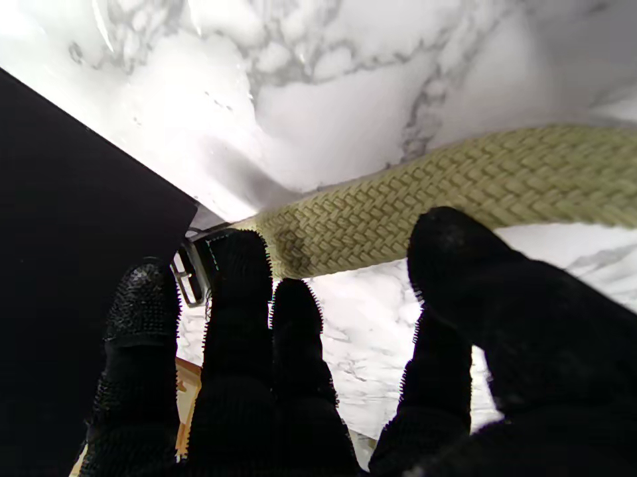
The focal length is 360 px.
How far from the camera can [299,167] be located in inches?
5.57

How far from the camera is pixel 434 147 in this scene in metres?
0.120

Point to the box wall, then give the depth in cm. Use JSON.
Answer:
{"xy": [20, 199], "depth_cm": 12.3}

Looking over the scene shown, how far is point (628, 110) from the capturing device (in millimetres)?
97

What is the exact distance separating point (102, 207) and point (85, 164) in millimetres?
19

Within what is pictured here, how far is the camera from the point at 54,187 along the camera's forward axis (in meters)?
0.132

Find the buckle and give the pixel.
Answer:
[189,275]

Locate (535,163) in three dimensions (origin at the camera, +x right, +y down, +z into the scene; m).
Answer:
(0.058, -0.020, 0.099)

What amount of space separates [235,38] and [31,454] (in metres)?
0.143

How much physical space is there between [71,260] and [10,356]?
0.036m

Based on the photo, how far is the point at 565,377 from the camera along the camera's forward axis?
5.6 cm

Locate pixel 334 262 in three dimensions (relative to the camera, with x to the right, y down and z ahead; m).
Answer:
(0.006, 0.010, 0.145)

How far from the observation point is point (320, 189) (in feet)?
0.484

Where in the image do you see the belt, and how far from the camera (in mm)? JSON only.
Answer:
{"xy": [485, 179], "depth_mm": 104}

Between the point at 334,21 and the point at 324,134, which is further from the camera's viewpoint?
the point at 324,134

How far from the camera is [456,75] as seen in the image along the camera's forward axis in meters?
0.100

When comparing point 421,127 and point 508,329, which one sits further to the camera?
point 421,127

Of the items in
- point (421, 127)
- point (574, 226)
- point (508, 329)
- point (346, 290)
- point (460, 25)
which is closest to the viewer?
point (508, 329)

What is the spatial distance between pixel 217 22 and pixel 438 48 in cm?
6.1

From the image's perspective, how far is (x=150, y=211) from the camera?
0.158 metres
